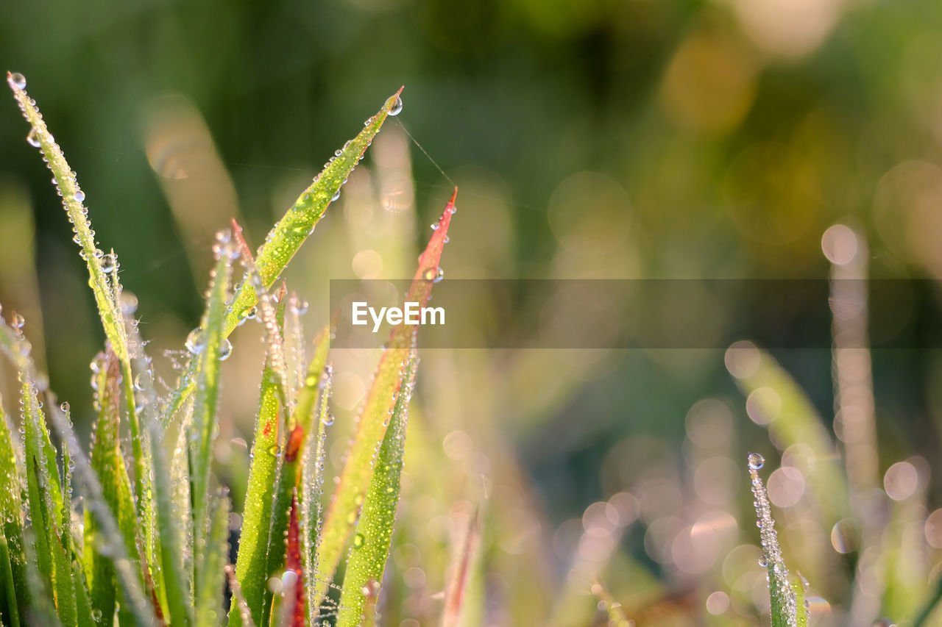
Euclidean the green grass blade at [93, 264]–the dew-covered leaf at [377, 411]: 38 millimetres
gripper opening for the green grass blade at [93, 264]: 3 millimetres
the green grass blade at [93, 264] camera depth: 128 millimetres
